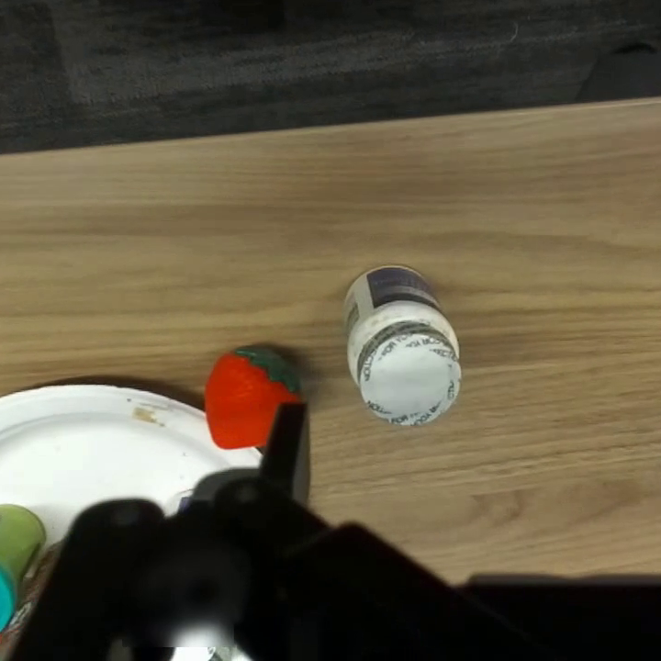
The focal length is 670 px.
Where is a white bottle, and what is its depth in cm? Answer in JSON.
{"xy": [404, 345], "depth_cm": 25.5}
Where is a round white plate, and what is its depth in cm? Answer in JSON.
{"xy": [61, 448], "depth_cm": 35.1}
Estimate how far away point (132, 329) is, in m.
0.333
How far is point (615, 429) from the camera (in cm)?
37.0
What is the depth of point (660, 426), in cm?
37.2
